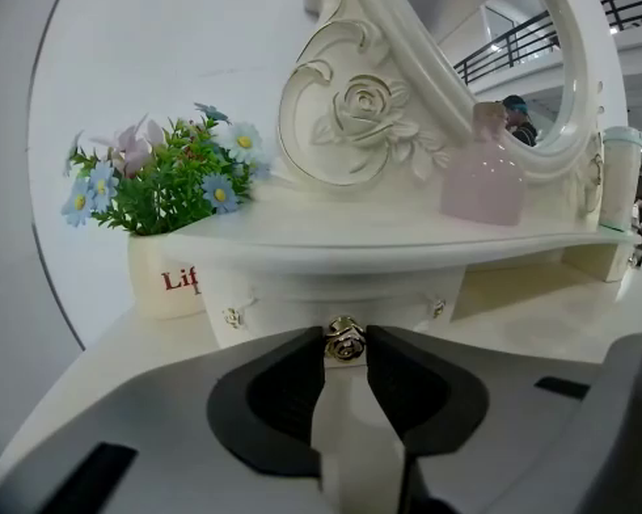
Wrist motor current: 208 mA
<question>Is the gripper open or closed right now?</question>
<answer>The gripper is slightly open, with a narrow gap between its jaws.</answer>
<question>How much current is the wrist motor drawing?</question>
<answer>The wrist motor is drawing 208 mA.</answer>
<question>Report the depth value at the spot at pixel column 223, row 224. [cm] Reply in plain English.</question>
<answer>I'd estimate 12.5 cm.</answer>
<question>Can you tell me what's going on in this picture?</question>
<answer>A gripper with black jaws is at the knob of a small drawer on an ornate white dressing table, with a mirror, a bottle and a pot of flowers nearby.</answer>
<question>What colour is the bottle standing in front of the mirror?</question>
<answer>The bottle is pale pink.</answer>
